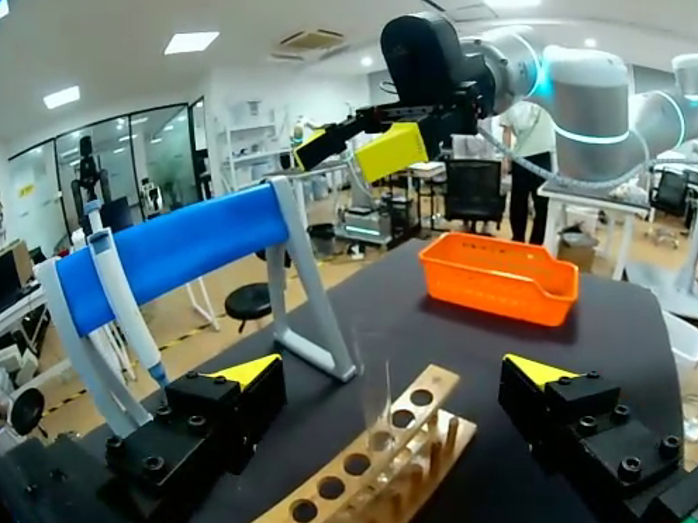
The tube at (386, 409) or pixel (473, 177), farther from camera? Reply in plain English.
=> Depth comparison of the tube at (386, 409) and pixel (473, 177): the farther is pixel (473, 177).
Estimate how far the rack at (369, 478) lies from the tube at (386, 409) in the physical scene. Give it in feet. Reply in plain English.
=> Measured point to point, the tube at (386, 409) and the rack at (369, 478) are 0.2 feet apart.
Could you check which is nearer to the camera, pixel (179, 73) or the rack at (369, 478)? Reply in plain English.
=> The nearer to the camera, of pixel (179, 73) and the rack at (369, 478), is the rack at (369, 478).
Need to know if pixel (353, 38) is further from the camera than pixel (420, 103).
=> yes
Depth reading at pixel (258, 90)? Give it in feet. Reply in plain English.
=> From where the picture was taken, pixel (258, 90) is about 13.9 feet away.
